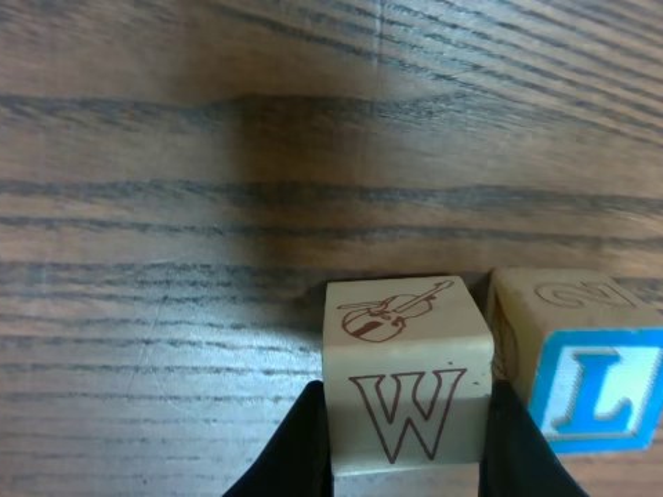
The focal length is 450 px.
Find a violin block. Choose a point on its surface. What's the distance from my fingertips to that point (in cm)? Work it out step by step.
Where the fingertips would meet: pixel (395, 407), depth ≈ 9.5 cm
Violin block: pixel (406, 336), depth ≈ 7.7 cm
Forward = object depth − fingertip depth = 7.7 − 9.5 = -1.8 cm
Right of the fingertips ≈ 0.2 cm
Down from the fingertips ≈ -1.9 cm
Straight-line distance = √(forward² + right² + down²) = √((-1.8)² + 0.2² + (-1.9)²) = 2.6 cm
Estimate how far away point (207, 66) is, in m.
0.084
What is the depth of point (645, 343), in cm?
8.3
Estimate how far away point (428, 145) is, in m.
0.095
